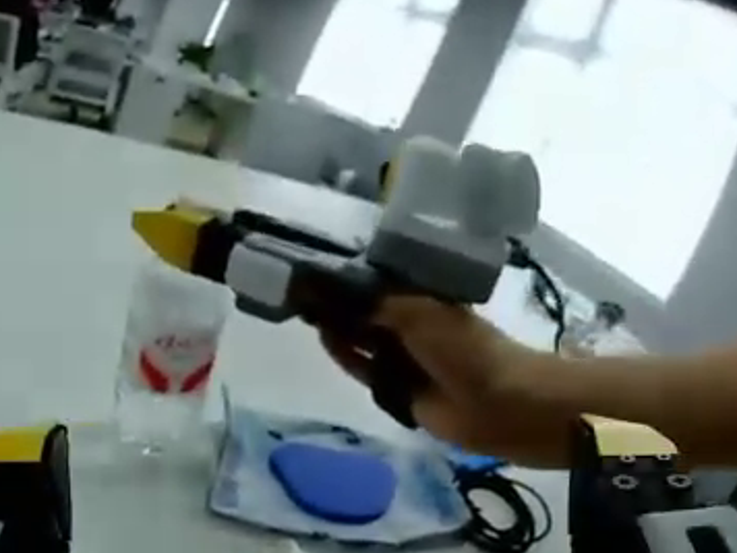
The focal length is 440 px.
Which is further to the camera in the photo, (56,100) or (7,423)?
(56,100)

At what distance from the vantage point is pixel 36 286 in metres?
0.335

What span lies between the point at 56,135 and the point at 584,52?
2904 mm

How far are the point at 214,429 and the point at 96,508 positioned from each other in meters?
0.124

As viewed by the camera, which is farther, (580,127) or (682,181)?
(580,127)

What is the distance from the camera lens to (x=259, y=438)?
0.322 meters

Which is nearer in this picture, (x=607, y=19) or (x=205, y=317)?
(x=205, y=317)

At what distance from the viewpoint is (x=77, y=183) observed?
558mm

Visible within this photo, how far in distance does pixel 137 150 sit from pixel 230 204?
276 millimetres

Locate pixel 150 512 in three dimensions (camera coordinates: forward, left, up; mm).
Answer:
(226, 132, -154)

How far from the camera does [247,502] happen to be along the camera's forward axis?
265mm

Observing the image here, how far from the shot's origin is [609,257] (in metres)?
2.277

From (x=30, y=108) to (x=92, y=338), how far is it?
8.856 feet

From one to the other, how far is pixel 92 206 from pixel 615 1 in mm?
3141

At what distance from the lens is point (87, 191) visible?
21.79 inches

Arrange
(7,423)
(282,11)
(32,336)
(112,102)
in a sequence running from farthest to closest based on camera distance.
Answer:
1. (282,11)
2. (112,102)
3. (32,336)
4. (7,423)

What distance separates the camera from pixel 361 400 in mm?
456

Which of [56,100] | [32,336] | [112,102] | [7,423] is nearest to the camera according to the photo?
[7,423]

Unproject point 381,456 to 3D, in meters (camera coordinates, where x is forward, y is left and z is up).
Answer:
(0.376, -0.016, -0.163)

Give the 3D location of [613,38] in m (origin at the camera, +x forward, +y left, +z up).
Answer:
(2.212, -1.648, 1.458)

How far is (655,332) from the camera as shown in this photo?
2061 mm

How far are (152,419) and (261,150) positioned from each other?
197.9 cm

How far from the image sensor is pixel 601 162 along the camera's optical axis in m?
2.326
